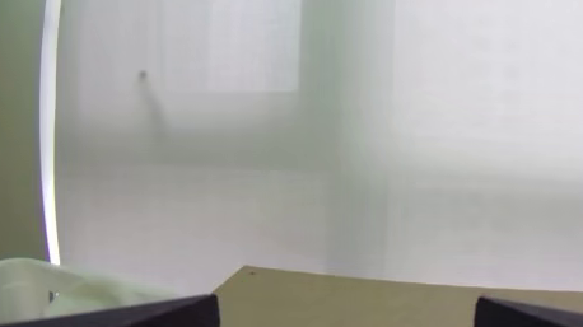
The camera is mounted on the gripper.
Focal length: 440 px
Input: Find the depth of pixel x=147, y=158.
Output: 674 mm
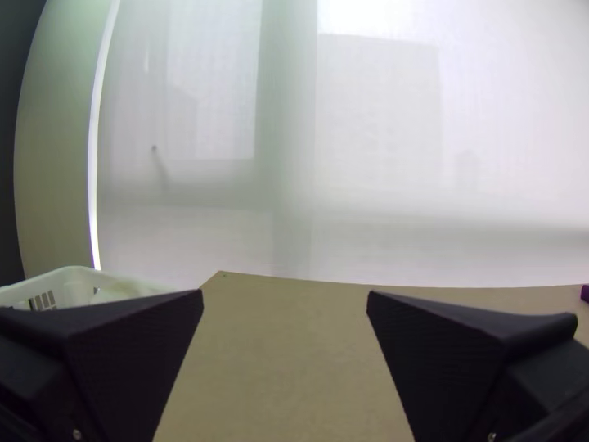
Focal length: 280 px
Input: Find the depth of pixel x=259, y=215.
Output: 614 mm
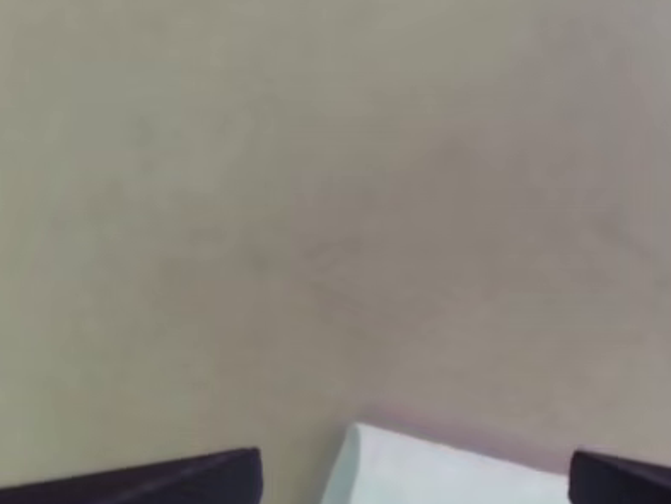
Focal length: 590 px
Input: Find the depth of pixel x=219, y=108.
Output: 165 mm
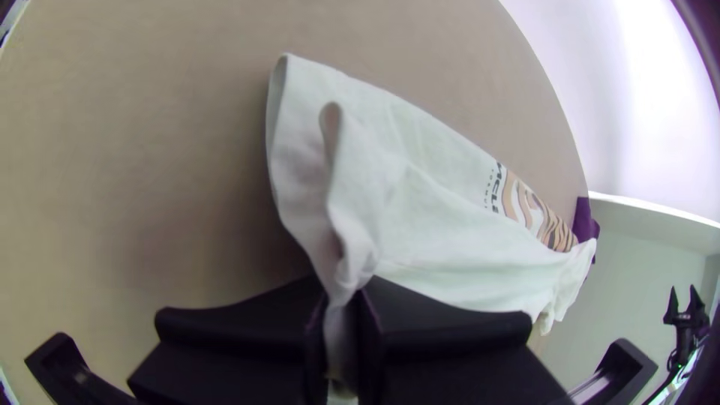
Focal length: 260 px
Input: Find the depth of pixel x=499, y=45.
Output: 186 mm
